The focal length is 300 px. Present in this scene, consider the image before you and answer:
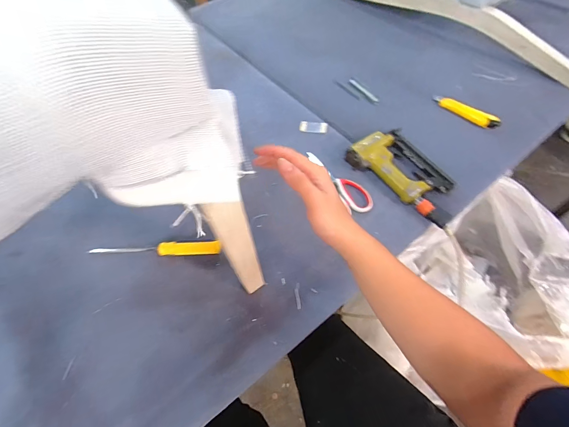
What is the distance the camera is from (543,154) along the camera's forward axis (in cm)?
148.4

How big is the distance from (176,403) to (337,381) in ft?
0.943

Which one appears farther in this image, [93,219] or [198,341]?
[93,219]

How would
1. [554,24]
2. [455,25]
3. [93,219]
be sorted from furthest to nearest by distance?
[554,24] → [455,25] → [93,219]

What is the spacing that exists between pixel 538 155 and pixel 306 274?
157.7 cm

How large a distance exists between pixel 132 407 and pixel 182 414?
78 millimetres

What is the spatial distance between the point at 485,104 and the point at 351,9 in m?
0.584

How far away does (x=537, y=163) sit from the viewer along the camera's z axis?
149.4 cm

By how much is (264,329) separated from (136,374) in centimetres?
21.0

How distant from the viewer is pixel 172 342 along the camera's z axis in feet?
1.617

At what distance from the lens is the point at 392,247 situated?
580 millimetres

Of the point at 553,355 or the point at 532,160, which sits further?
the point at 532,160

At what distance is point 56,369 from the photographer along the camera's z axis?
47.9cm

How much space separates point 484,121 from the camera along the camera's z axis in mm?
688

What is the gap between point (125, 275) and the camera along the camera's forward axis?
0.568 meters

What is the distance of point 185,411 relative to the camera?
1.448 ft

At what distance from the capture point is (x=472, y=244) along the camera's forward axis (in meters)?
1.269

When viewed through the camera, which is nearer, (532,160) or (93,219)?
(93,219)

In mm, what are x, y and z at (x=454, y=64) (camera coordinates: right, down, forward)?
(436, -381, 770)

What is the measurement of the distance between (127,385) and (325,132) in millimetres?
635

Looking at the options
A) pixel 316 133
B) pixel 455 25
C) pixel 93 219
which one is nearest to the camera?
pixel 93 219

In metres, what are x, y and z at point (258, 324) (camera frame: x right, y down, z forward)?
(-0.044, 0.184, 0.499)

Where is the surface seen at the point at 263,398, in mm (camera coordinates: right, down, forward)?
(-75, 673, 1095)
